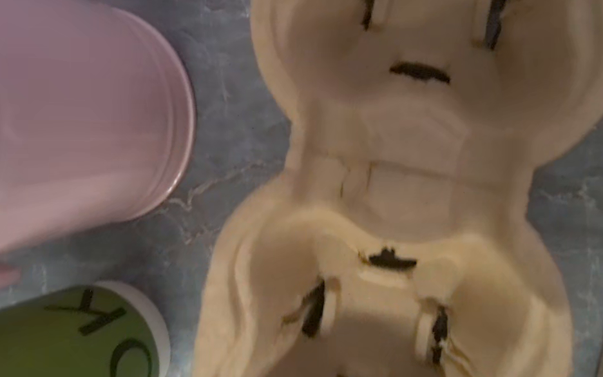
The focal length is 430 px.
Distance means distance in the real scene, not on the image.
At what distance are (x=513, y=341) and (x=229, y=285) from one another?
84 millimetres

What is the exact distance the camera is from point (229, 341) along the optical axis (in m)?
0.13

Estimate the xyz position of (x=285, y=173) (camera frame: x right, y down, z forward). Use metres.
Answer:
(-0.004, -0.004, 0.130)

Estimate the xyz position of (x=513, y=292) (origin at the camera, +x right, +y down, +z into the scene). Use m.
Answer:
(0.061, 0.028, 0.119)

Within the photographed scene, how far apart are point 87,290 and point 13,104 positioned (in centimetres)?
10.7

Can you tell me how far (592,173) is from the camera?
0.16 metres

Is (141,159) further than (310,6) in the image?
Yes

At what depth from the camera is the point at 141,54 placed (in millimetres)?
174

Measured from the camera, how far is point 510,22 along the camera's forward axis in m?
0.14

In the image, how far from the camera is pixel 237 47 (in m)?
0.19

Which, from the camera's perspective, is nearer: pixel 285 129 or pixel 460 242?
pixel 460 242

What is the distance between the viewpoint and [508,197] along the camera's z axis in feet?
0.38

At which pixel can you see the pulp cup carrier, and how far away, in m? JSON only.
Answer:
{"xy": [428, 131], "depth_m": 0.119}

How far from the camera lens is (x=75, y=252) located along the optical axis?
0.23 metres

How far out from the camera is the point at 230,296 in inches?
5.24

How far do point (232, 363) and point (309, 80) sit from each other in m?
0.08
